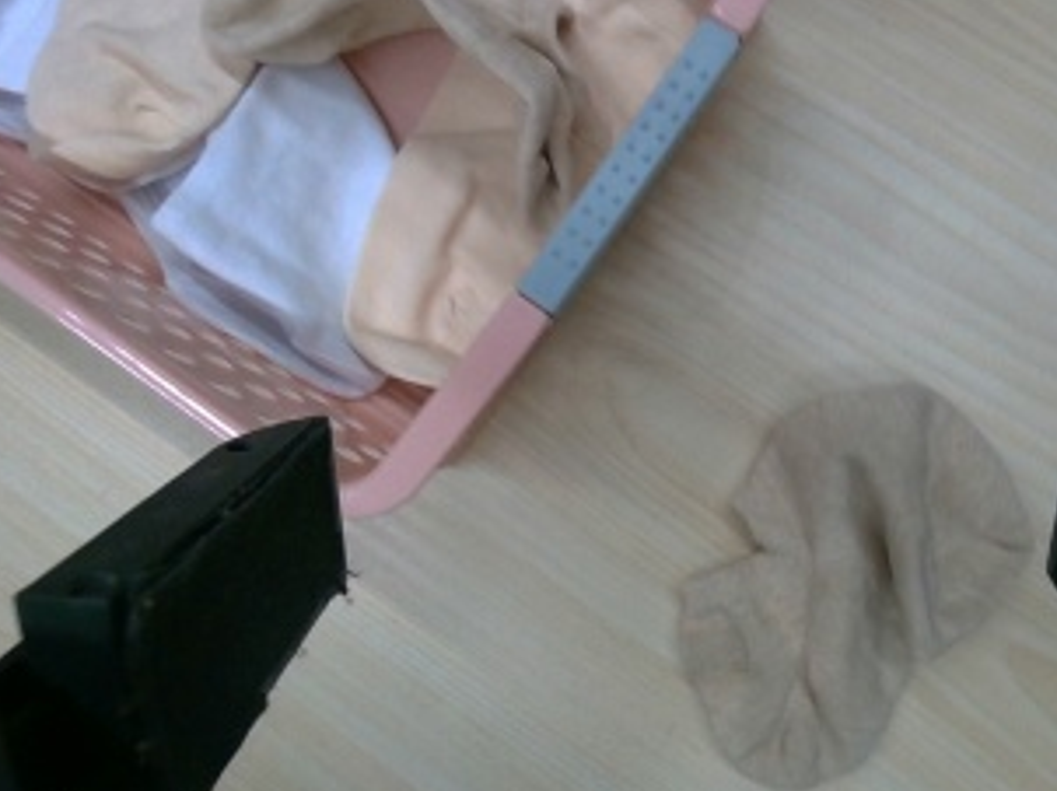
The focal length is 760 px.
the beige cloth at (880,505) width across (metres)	0.079
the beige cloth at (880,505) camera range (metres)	0.243
